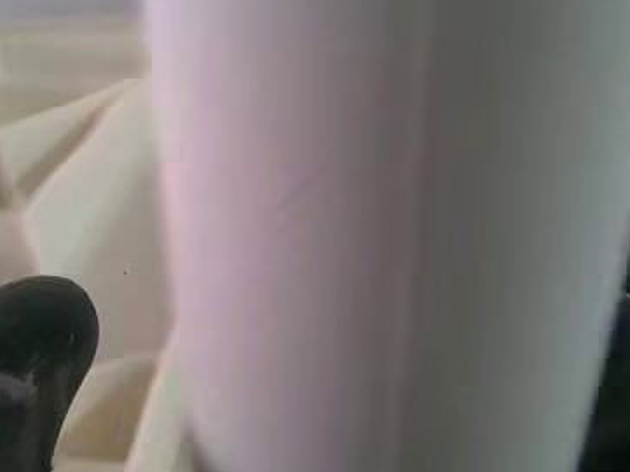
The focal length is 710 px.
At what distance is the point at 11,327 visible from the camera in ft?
0.238

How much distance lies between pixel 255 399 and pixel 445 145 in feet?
0.086

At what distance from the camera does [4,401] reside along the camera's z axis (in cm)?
6.6

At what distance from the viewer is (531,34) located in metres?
0.043

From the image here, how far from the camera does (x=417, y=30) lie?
4.3 centimetres

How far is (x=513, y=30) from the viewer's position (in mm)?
43

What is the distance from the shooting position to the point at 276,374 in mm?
56

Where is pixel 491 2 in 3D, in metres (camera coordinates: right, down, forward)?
(0.010, -0.014, 0.043)

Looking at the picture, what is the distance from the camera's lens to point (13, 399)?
0.067m

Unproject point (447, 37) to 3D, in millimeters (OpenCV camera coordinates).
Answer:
(8, -12, 44)

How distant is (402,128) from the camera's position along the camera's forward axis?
0.147 feet

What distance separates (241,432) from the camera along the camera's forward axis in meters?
0.060

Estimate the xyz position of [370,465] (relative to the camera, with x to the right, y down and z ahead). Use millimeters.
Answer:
(4, 18, 55)
